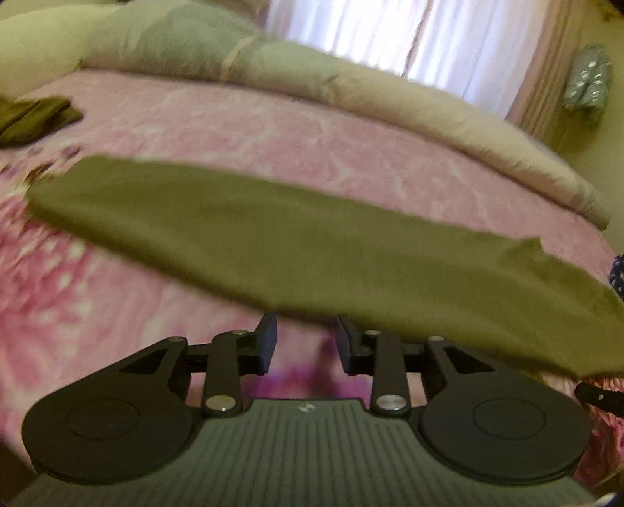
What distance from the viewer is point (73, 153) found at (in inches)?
10.60

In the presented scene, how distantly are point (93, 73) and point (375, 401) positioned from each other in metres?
1.066

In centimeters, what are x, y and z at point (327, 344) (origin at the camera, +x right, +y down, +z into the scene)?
(1.1, 5.6, 18.1)

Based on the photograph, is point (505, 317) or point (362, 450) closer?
point (362, 450)

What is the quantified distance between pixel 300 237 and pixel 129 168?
0.615ft

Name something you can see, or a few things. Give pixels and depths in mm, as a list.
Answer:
- olive green garment [312,242]: 236 mm
- rolled pale duvet [371,90]: 603 mm
- pink floral bedspread [273,117]: 485 mm

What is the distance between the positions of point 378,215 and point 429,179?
0.234 meters

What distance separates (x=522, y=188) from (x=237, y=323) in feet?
2.785

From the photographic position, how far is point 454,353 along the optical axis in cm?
8.7

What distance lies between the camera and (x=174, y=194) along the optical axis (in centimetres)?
23.1

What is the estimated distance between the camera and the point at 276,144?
39.7 cm

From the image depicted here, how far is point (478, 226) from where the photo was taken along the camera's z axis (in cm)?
38.5

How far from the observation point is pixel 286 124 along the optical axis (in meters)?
0.473

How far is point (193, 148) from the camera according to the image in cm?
33.5

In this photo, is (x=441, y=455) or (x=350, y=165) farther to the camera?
(x=350, y=165)

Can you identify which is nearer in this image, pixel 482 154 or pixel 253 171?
pixel 253 171

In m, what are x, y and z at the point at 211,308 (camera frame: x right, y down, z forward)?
(-0.063, 0.033, 0.180)

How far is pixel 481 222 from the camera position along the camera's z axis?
1.303 feet
